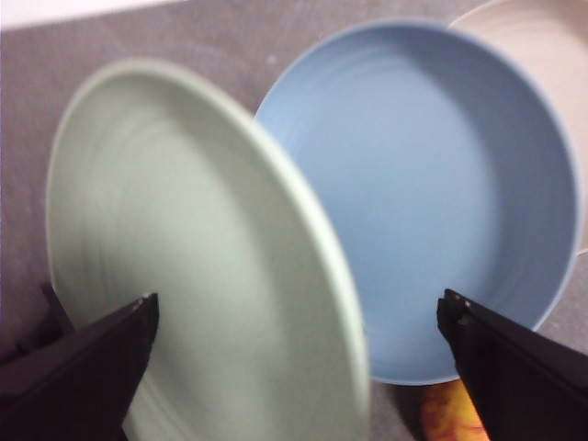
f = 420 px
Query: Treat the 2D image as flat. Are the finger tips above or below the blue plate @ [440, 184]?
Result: Below
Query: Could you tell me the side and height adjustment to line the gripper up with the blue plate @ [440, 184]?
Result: Right by 0.078 metres, up by 0.009 metres
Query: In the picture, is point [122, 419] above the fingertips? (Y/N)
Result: N
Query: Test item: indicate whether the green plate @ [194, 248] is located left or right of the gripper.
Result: Left
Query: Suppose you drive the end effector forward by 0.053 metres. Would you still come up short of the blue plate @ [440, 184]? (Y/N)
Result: Y
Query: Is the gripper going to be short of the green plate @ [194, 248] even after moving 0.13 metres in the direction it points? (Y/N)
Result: N
